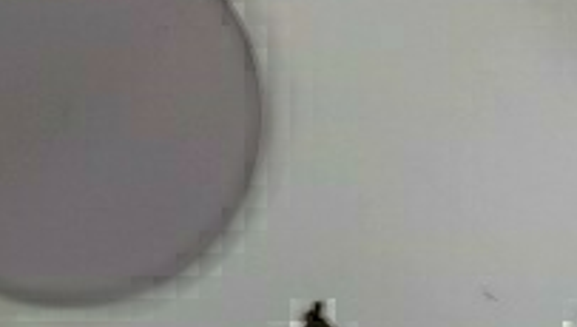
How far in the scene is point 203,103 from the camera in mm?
529

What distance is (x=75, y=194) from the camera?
523 mm

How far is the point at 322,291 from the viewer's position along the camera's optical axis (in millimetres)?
532

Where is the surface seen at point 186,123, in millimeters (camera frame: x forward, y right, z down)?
(527, -61, -24)

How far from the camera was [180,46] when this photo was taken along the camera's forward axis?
0.528 metres

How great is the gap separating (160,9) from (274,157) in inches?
4.38

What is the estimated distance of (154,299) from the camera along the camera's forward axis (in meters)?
0.532

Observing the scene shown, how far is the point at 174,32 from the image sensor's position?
20.80 inches

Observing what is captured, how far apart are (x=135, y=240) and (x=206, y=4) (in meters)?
0.148

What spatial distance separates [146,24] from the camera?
526mm

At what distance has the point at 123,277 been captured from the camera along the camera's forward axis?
52.5 centimetres

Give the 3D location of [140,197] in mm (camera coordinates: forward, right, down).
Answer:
(524, -88, 20)

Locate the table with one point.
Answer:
[470, 152]

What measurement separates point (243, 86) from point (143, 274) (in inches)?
5.04
